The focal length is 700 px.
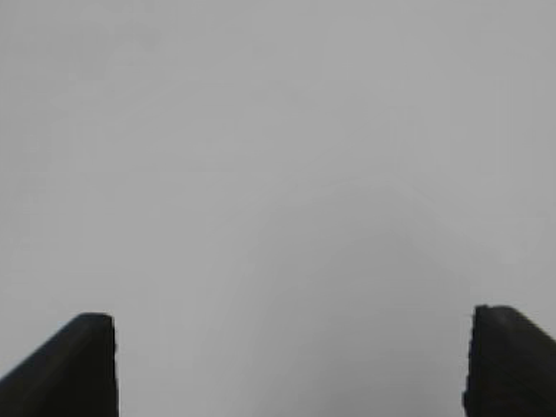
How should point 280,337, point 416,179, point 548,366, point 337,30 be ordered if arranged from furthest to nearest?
point 337,30 > point 416,179 > point 280,337 > point 548,366

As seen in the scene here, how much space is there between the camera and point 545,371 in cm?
9.3

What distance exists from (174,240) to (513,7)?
0.310 m

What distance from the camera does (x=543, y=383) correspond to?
9.0cm

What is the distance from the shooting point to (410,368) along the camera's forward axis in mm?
355

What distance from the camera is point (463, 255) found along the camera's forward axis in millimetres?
394

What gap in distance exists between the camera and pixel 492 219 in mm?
408

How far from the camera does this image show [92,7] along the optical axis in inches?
20.55

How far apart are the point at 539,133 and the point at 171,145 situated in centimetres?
23.5

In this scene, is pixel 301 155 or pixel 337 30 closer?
pixel 301 155

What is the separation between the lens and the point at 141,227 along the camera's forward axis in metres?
0.408

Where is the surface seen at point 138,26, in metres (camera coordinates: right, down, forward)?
(-0.100, -0.130, 0.509)

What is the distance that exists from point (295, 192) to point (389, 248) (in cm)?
6.6

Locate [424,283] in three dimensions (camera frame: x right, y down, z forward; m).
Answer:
(0.081, 0.041, 0.384)

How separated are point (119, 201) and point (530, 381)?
1.154ft

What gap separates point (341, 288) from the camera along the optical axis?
0.383 m

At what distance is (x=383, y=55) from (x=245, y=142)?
0.405ft

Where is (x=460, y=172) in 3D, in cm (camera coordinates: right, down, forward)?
(11.2, -2.2, 42.9)

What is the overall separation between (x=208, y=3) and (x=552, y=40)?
0.250 metres

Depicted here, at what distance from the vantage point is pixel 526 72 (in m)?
0.479

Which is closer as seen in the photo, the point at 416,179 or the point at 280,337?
the point at 280,337

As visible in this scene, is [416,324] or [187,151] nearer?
[416,324]

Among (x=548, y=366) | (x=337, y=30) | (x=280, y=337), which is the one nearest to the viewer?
(x=548, y=366)
